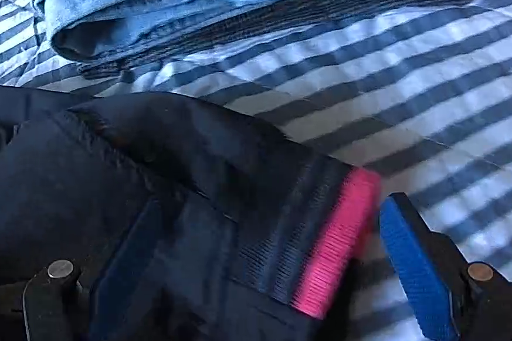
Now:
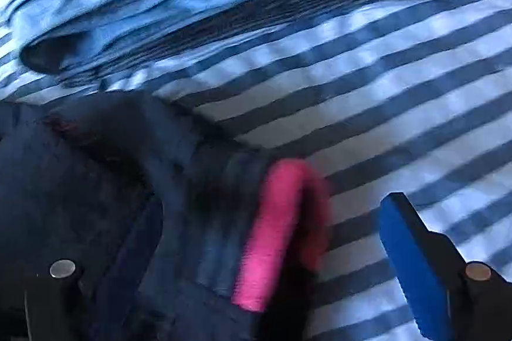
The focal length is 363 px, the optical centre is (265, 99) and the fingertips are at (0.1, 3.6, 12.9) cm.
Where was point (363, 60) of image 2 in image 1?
[389, 60]
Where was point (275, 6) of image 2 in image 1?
[306, 6]
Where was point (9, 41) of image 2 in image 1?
[24, 30]
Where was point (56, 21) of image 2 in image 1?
[97, 5]
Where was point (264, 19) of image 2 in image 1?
[295, 18]
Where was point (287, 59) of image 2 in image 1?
[319, 57]
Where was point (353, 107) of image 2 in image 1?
[383, 102]
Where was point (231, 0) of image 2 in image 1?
out of view
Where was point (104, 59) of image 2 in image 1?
[139, 48]
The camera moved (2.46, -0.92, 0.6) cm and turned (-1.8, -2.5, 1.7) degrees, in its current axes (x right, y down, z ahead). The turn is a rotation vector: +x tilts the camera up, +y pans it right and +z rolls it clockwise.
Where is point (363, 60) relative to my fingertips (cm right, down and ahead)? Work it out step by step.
Match in image 1: (389, 60)
Lens distortion: too large to triangulate
Estimated depth ≈ 17.2 cm
Right of the camera ≈ 4.8 cm
Down from the camera ≈ -1.9 cm
Offset = (right, down, depth) − fingertips = (4.8, -1.9, 17.2) − (0.1, 3.6, 12.9) = (4.7, -5.5, 4.3) cm
Would the fingertips close on that exact spot? no
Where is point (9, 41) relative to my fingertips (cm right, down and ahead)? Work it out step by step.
Match in image 1: (24, 30)
Lens distortion: too large to triangulate
Estimated depth ≈ 23.7 cm
Right of the camera ≈ -20.7 cm
Down from the camera ≈ -4.7 cm
Offset = (right, down, depth) − fingertips = (-20.7, -4.7, 23.7) − (0.1, 3.6, 12.9) = (-20.8, -8.3, 10.8) cm
Would the fingertips close on that exact spot? no
